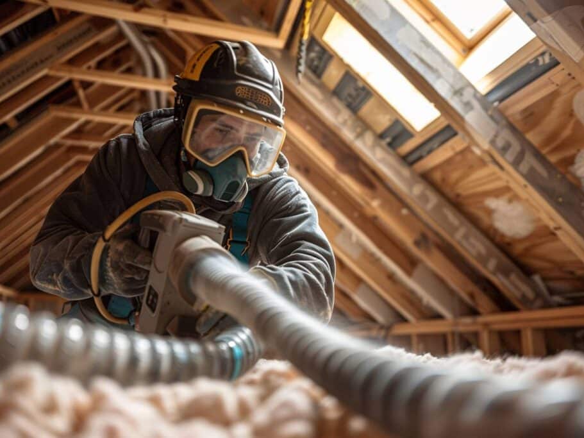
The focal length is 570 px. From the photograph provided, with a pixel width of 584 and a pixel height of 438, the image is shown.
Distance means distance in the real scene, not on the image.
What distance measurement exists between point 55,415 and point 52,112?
13.7 ft

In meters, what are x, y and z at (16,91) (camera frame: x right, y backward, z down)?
(-1.65, -3.44, -0.77)

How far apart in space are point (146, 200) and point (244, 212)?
1.81ft

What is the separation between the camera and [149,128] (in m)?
1.83

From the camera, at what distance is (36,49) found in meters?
3.47

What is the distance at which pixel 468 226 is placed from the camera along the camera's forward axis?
350 centimetres

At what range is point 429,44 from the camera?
2644 mm

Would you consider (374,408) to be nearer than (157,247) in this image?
Yes

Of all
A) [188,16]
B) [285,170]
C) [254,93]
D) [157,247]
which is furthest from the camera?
[188,16]

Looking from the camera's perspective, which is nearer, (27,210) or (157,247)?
(157,247)

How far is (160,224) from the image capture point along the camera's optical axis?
3.69 ft

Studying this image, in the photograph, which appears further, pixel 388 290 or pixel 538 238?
pixel 388 290

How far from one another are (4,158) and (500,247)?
3.36m

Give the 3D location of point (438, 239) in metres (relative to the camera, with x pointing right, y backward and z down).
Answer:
(1.04, -4.02, 0.14)

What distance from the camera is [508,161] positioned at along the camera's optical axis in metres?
2.64

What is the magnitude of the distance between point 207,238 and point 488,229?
2.79 metres

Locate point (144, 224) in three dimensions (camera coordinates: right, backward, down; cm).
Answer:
(-30, -118, 1)

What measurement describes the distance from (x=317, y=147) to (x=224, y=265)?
2.94 meters

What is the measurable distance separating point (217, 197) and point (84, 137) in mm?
4058

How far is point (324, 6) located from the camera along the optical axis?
3.04 m

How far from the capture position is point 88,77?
3.89 metres

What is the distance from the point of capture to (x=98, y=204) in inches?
63.4

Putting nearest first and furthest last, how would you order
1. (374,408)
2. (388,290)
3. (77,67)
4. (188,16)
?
(374,408)
(188,16)
(77,67)
(388,290)
